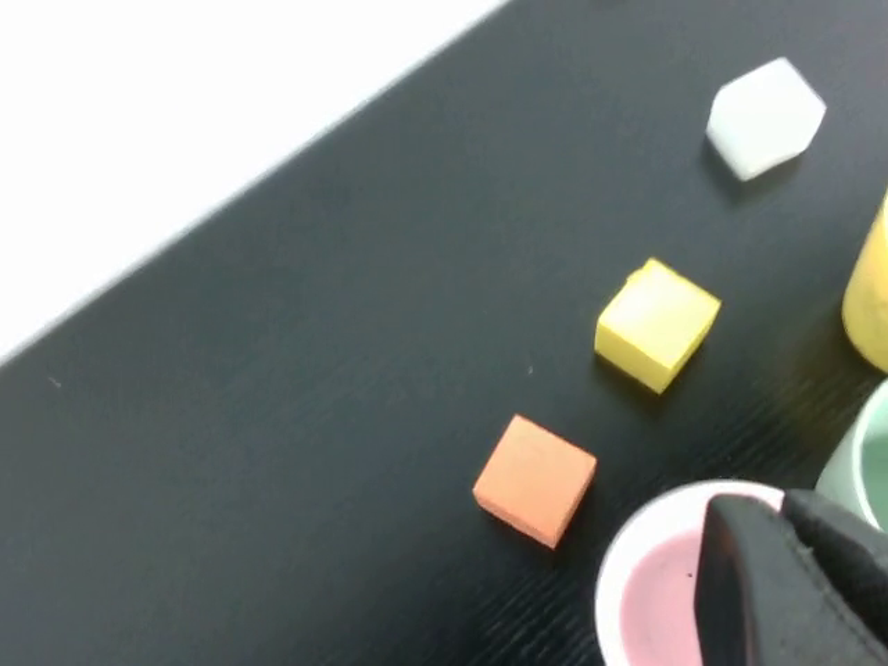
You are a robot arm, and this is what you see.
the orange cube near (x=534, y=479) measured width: 4 cm
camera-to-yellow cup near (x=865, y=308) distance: 36 cm
